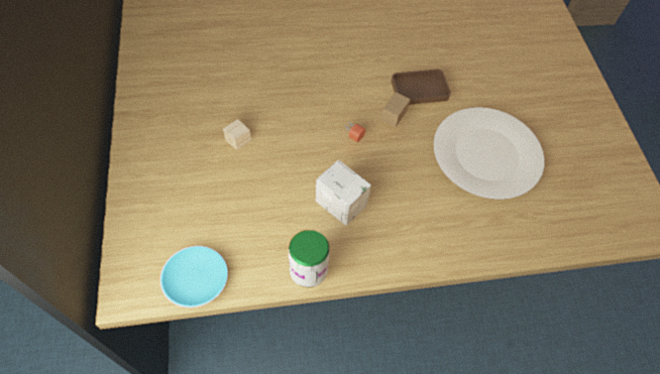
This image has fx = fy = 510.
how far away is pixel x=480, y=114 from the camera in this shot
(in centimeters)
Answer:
around 123.0 centimetres
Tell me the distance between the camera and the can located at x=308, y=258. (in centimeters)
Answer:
around 91.1 centimetres
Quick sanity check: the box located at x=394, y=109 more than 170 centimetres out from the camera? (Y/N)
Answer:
N
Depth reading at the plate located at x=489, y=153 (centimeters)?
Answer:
around 118.2 centimetres
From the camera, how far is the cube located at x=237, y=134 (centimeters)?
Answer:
around 113.4 centimetres
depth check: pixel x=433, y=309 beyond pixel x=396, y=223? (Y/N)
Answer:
Y
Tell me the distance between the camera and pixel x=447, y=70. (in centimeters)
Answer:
around 131.9 centimetres
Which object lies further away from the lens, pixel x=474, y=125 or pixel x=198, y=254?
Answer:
pixel x=474, y=125
